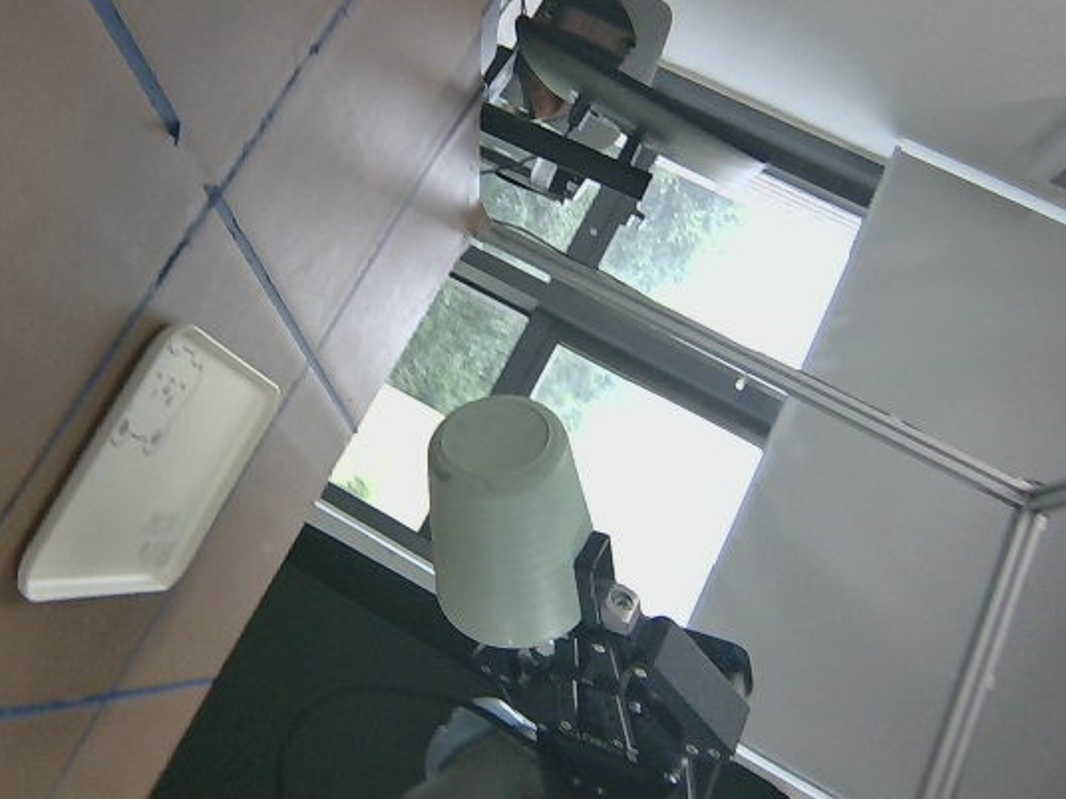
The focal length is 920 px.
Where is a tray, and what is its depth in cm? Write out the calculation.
Location: (144, 489)
Edges: (80, 599), (232, 351)
Span in the image = √((232 − 80)² + (599 − 351)²) = 291 px
True span ≈ 23.0 cm
Depth = focal length × true span ÷ span in the image = 920 × 23.0 ÷ 291 = 72.7 cm
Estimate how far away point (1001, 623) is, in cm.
124.8
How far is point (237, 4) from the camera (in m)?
0.562
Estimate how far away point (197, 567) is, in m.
1.009
